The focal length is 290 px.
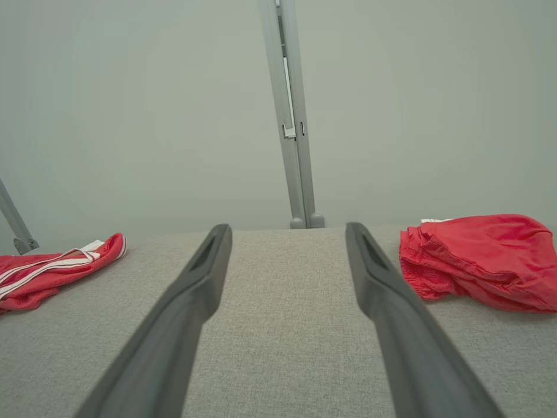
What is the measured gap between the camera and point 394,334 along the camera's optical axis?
0.232ft

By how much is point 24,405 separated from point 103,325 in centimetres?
9.7

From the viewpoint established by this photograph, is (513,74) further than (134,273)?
Yes

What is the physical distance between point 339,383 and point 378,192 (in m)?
0.590

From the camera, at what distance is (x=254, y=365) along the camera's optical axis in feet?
0.856

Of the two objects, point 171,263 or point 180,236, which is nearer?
point 171,263

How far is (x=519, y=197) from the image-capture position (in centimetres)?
69.9

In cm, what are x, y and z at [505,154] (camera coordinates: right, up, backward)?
(53.3, 12.8, -66.4)

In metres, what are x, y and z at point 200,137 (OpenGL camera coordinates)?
(-0.205, 0.188, -0.758)

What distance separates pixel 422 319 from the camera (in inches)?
2.80

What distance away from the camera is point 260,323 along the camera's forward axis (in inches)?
11.93

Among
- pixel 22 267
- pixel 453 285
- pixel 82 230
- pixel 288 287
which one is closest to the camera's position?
pixel 453 285

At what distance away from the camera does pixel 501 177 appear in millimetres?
688

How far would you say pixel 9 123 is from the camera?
82.8cm

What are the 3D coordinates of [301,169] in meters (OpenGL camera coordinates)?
(0.060, 0.105, -0.761)

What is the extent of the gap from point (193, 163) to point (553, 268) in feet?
2.444

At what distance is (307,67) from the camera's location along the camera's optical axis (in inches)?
26.02

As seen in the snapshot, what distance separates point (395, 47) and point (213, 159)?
1.657 feet

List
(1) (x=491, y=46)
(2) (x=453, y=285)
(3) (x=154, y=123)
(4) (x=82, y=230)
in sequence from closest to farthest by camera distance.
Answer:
(2) (x=453, y=285) → (1) (x=491, y=46) → (3) (x=154, y=123) → (4) (x=82, y=230)

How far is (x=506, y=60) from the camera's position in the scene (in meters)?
0.589

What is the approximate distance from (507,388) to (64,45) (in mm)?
1034

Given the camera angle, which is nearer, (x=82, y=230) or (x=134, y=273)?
(x=134, y=273)

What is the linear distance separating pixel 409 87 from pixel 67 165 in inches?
37.95
